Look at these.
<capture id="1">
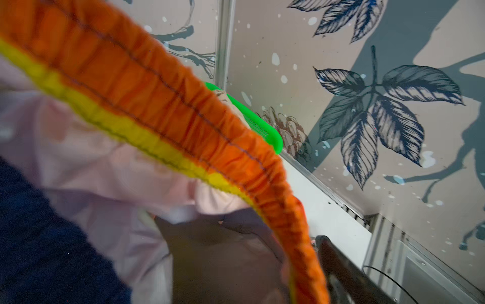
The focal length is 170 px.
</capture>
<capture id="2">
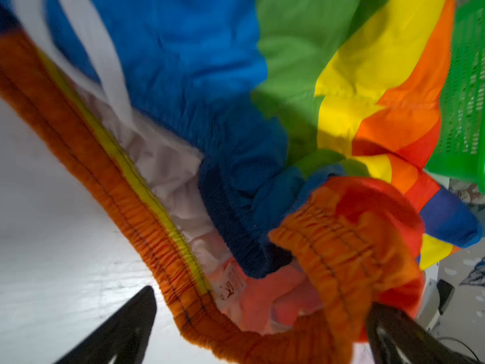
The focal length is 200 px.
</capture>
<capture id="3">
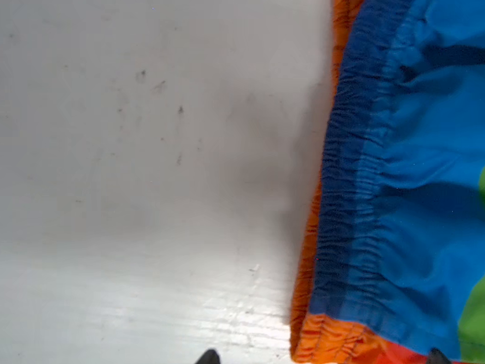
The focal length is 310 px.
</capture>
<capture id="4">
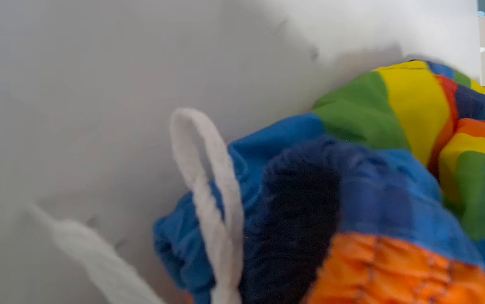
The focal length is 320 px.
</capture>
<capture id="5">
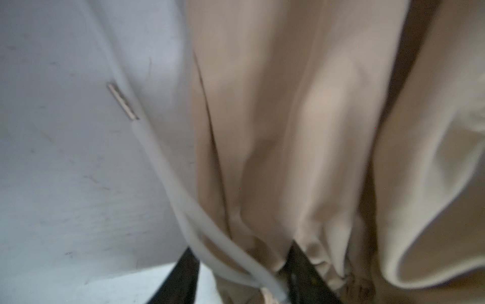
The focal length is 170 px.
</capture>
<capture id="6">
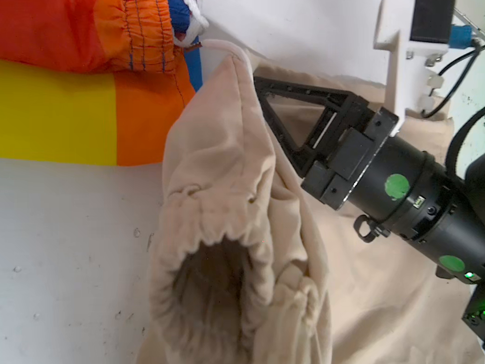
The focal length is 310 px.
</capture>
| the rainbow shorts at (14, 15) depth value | 0.156 m |
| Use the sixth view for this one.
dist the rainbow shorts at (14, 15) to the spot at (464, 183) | 0.263 m |
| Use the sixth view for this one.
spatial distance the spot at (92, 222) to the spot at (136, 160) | 0.047 m |
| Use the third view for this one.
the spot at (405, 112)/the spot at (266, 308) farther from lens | the spot at (266, 308) |
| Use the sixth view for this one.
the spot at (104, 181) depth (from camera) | 0.211 m |
